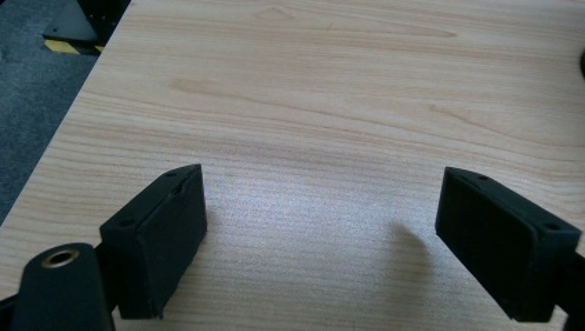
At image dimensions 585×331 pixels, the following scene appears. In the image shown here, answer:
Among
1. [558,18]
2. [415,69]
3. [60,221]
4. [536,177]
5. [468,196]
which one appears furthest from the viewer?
[558,18]

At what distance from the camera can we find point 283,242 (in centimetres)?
10.2

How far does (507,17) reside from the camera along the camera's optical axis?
0.598ft

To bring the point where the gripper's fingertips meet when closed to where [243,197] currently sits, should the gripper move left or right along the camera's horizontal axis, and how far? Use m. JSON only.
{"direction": "left", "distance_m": 0.028}

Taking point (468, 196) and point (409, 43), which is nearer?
point (468, 196)

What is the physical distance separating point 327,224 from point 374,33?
113 millimetres

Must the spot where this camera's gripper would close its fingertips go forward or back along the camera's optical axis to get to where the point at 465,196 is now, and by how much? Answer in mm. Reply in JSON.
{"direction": "back", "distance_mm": 33}

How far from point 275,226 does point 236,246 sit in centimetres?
1.5

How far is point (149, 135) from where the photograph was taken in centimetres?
11.9

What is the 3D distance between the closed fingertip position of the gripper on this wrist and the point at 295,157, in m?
0.014

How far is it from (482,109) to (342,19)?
0.284ft

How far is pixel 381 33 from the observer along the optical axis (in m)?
0.163

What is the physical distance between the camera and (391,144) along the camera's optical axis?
12.6 cm

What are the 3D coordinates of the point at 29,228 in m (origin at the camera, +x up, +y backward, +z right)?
(-0.021, -0.098, -0.086)

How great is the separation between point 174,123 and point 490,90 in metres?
0.151

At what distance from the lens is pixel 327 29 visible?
0.160 meters

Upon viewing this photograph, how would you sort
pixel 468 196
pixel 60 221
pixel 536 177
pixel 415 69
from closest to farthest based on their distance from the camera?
pixel 468 196 → pixel 60 221 → pixel 536 177 → pixel 415 69

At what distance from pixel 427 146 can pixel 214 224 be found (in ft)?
0.303

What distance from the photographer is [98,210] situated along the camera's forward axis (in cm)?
10.2

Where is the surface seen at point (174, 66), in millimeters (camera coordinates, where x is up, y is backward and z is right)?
(46, -138, -54)

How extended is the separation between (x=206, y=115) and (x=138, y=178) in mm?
37

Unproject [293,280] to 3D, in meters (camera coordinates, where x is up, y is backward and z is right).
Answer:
(-0.037, -0.096, 0.001)

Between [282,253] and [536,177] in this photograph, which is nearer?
[282,253]

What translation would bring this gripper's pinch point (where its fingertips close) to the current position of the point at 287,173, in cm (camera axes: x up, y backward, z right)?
(0.4, -0.3, -1.2)

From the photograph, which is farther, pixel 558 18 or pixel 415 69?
pixel 558 18

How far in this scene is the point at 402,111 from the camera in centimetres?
13.6

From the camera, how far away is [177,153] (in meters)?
0.116
